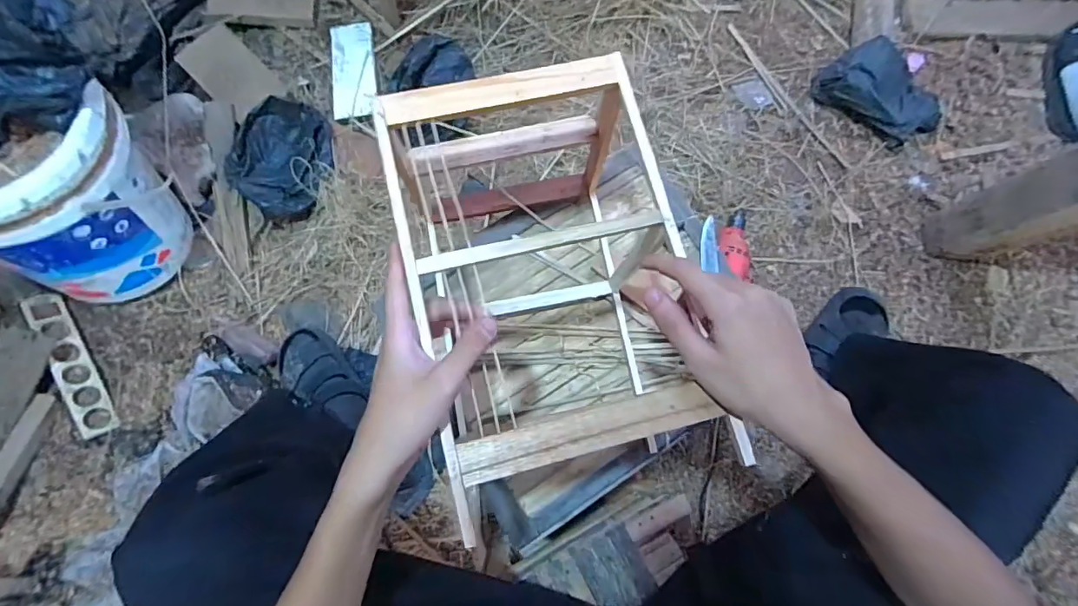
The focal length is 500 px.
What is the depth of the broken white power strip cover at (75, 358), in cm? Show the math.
Edges: (38, 294), (104, 435)
Real size ≈ 27.9 cm
Size in the image = √((104 - 38)² + (435 - 294)²) = 156 px
Distance = focal length · real size / size in the image = 500 · 27.9 / 156 = 89.4 cm
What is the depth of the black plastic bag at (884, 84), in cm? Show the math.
Edges: (843, 53), (907, 140)
Real size ≈ 22.8 cm
Size in the image = √((907 - 843)² + (140 - 53)²) = 108 px
Distance = focal length · real size / size in the image = 500 · 22.8 / 108 = 105.6 cm
